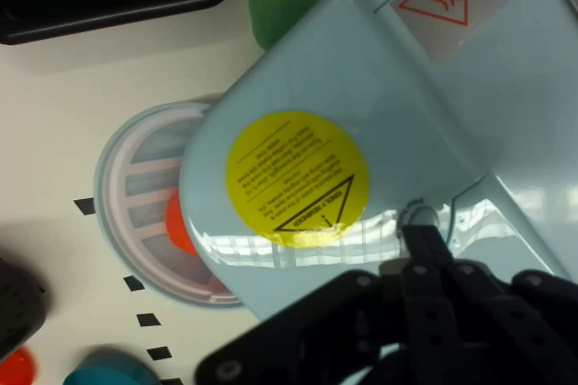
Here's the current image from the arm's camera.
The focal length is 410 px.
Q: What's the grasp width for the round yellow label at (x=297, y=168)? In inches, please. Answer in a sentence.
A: The round yellow label at (x=297, y=168) is approximately 2.5 in in width.
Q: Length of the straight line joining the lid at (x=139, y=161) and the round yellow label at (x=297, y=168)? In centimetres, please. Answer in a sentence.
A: Taking depth into account, the lid at (x=139, y=161) and the round yellow label at (x=297, y=168) are 9.3 cm apart.
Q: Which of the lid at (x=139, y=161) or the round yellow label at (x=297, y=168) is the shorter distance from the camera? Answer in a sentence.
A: The lid at (x=139, y=161) and the round yellow label at (x=297, y=168) differ in depth, and the closer of them is the round yellow label.
